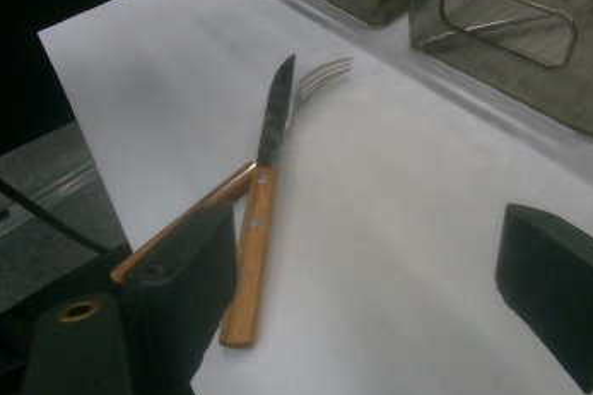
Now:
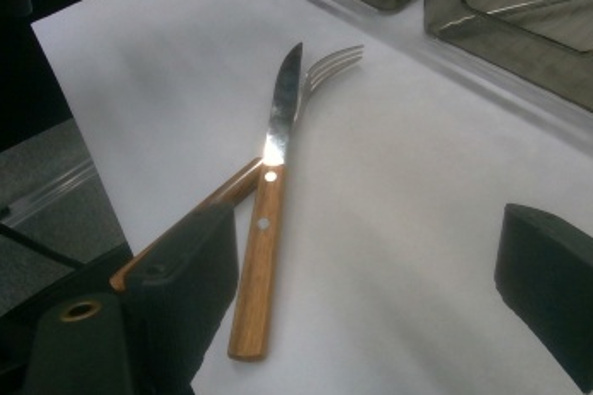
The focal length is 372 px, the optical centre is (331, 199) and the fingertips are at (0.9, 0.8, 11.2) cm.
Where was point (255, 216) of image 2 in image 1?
[247, 215]
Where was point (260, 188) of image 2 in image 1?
[252, 190]
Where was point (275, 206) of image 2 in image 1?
[265, 206]
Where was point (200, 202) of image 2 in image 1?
[196, 202]
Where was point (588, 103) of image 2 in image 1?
[558, 114]
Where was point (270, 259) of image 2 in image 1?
[260, 254]
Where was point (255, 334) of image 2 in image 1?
[244, 322]
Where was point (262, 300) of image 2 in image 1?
[251, 292]
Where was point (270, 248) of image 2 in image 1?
[260, 245]
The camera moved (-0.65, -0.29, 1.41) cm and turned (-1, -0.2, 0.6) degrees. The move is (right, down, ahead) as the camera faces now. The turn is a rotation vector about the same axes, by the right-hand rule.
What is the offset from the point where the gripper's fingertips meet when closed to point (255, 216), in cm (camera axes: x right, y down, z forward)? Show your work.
Match in image 1: (247, 215)
Lens distortion: small
Corrected for the turn = (247, 215) rotated by (1, 0.2, -0.6) degrees = (249, 209)
Shift in y = 209 - 216 = -7 px, too small to triangulate
Depth: about 18.5 cm
Right of the camera = (x - centre x) * depth / focal length = (255 - 331) * 18.5 / 372 = -3.8 cm
Down from the camera = (y - centre y) * depth / focal length = (216 - 199) * 18.5 / 372 = 0.8 cm
Offset = (right, down, depth) - fingertips = (-3.8, 0.8, 18.5) - (0.9, 0.8, 11.2) = (-4.7, 0.0, 7.3) cm
Between the fingers? no
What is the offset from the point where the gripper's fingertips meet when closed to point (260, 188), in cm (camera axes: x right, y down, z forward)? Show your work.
Match in image 1: (252, 190)
Lens distortion: small
Corrected for the turn = (252, 190) rotated by (1, 0.2, -0.6) degrees = (253, 184)
Shift in x = 253 - 260 = -7 px, too small to triangulate
Depth: about 19.2 cm
Right of the camera = (x - centre x) * depth / focal length = (260 - 331) * 19.2 / 372 = -3.7 cm
Down from the camera = (y - centre y) * depth / focal length = (188 - 199) * 19.2 / 372 = -0.6 cm
Offset = (right, down, depth) - fingertips = (-3.7, -0.6, 19.2) - (0.9, 0.8, 11.2) = (-4.6, -1.4, 8.0) cm
Between the fingers? no
